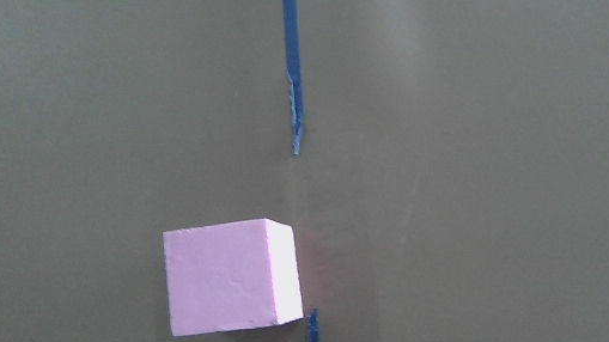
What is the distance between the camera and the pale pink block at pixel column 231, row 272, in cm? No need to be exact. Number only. 32
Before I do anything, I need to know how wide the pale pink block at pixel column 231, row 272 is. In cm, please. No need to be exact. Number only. 8
